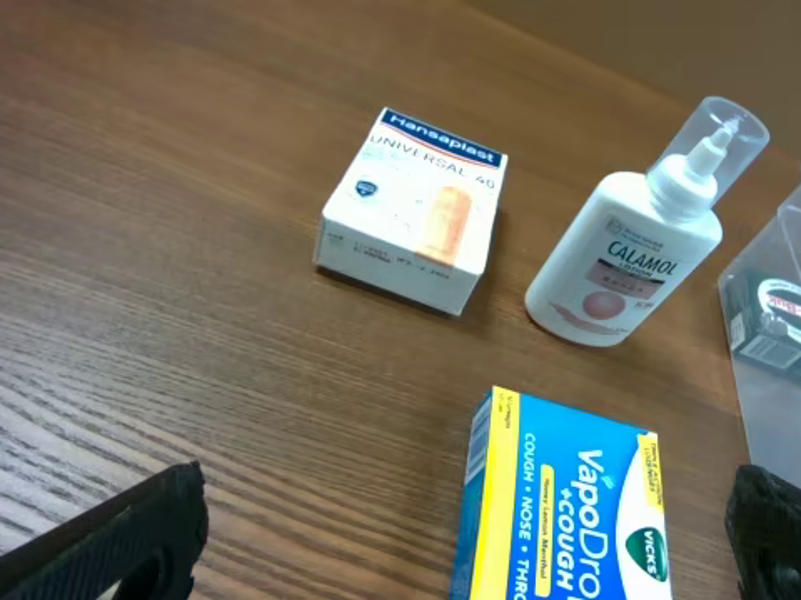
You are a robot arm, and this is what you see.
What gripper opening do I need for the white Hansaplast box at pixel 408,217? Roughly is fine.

8 centimeters

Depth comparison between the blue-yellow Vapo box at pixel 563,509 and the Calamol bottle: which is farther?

the Calamol bottle

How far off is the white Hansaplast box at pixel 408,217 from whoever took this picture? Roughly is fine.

26 centimeters

